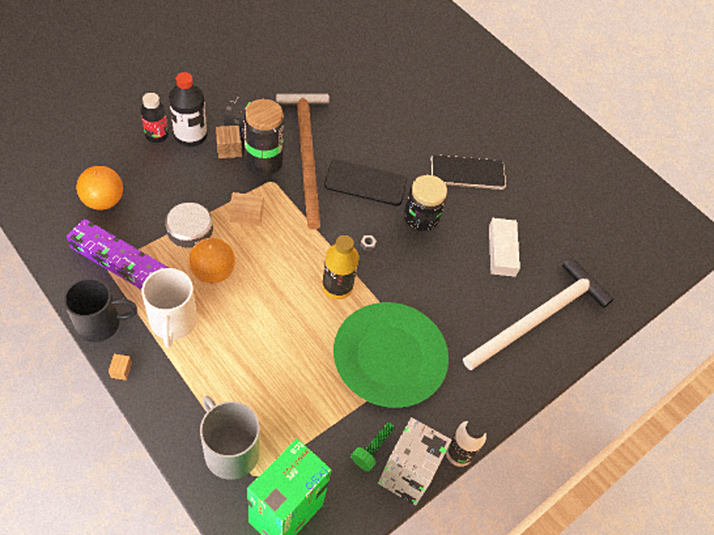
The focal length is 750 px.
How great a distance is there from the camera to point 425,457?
1.082 meters

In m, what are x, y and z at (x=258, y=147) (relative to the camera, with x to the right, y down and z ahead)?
(-0.186, -0.227, 1.411)

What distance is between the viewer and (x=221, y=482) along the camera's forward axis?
45.48 inches

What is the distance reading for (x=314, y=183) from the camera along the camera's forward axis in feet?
4.795

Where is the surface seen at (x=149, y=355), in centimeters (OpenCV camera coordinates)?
(-34.9, 14.7, 125.6)

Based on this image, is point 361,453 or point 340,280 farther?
point 340,280

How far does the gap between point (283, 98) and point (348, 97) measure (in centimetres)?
14.9

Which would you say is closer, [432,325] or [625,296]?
[432,325]

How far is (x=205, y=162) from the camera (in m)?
1.491

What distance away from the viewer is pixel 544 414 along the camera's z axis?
223.4cm

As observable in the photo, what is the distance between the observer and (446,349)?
1.305 metres

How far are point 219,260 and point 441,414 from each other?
46.0 cm

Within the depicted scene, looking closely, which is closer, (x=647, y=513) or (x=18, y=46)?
(x=18, y=46)

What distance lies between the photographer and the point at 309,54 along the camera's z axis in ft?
5.547

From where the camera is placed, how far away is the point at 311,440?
47.52 inches

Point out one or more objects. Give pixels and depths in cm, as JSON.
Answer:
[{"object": "bolt", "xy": [368, 454], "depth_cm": 116.5}, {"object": "bottle", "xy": [340, 268], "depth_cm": 126.9}, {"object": "hammer", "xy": [306, 149], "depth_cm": 150.3}, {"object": "block", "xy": [504, 247], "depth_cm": 142.0}]

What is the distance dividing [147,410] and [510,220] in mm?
758

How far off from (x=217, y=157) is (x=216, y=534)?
28.88 inches
